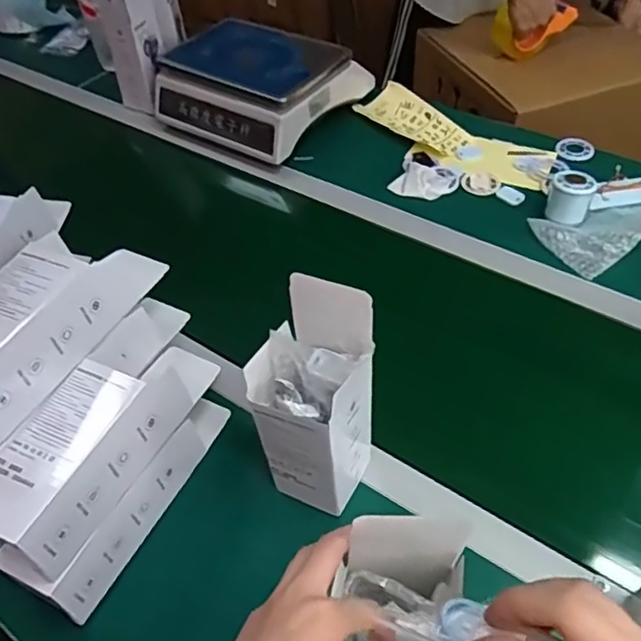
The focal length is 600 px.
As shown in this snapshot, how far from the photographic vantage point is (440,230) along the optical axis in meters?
0.851

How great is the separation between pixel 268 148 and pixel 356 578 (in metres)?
0.704

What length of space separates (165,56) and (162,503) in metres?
0.741

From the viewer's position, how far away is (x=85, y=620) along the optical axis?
1.736 ft

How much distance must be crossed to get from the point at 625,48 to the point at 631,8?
0.168m

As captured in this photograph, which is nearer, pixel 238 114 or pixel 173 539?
pixel 173 539

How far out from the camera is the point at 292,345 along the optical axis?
19.40 inches

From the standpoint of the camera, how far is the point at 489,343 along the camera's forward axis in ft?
2.659

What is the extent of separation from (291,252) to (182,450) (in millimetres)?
530

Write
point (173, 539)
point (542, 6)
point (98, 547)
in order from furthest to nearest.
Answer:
1. point (542, 6)
2. point (173, 539)
3. point (98, 547)

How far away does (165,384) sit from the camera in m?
0.551

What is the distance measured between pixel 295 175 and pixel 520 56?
56.0 centimetres

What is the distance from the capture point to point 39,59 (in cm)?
129.7

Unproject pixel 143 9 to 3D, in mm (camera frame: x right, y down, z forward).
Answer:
(-289, -507, 971)

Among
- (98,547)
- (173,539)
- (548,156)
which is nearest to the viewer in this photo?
(98,547)

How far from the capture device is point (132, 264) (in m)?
0.584

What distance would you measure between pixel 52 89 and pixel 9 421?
1.278 m

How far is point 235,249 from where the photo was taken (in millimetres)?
1169

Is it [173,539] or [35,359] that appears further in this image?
[173,539]

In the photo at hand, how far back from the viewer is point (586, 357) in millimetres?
762

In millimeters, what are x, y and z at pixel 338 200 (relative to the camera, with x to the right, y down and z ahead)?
(28, -187, 931)

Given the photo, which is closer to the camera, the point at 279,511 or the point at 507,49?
the point at 279,511

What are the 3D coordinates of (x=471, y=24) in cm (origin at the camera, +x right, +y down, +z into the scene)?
(32.2, -62.9, 126.7)
